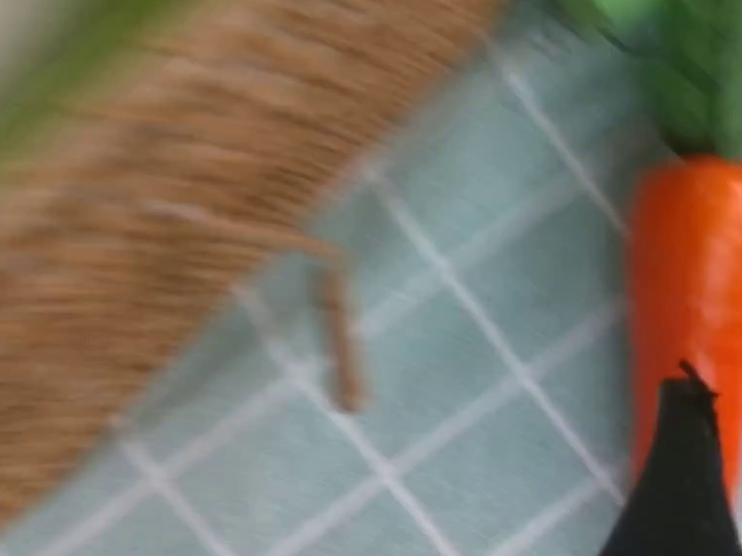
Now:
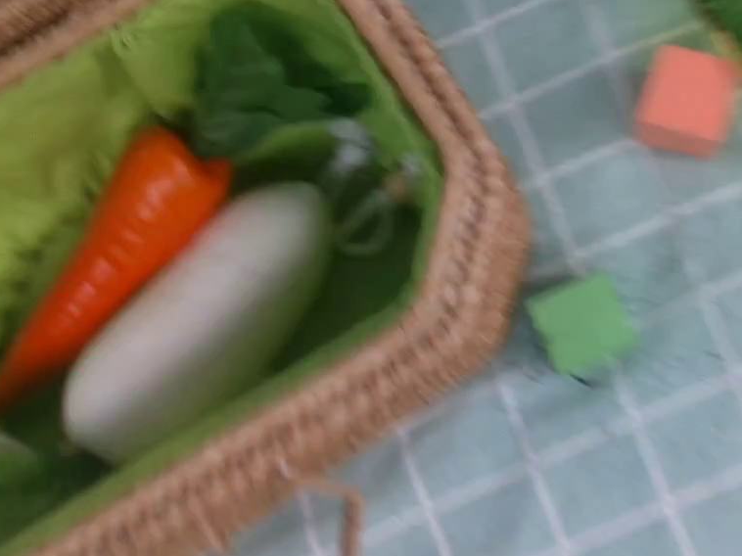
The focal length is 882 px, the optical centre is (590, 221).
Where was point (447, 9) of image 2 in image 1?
out of view
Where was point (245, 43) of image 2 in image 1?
out of view
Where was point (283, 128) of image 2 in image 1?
out of view
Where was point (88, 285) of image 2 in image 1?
out of view
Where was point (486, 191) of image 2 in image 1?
out of view
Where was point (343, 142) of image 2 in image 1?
out of view
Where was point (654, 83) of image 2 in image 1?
out of view
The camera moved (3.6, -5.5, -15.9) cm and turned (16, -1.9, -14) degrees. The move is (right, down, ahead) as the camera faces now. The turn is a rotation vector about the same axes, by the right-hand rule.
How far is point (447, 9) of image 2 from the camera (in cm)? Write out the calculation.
Match in image 1: out of view, so can't triangulate
Depth ≈ 44.2 cm
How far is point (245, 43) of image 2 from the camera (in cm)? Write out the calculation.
Match in image 1: out of view, so can't triangulate
Depth ≈ 33.7 cm
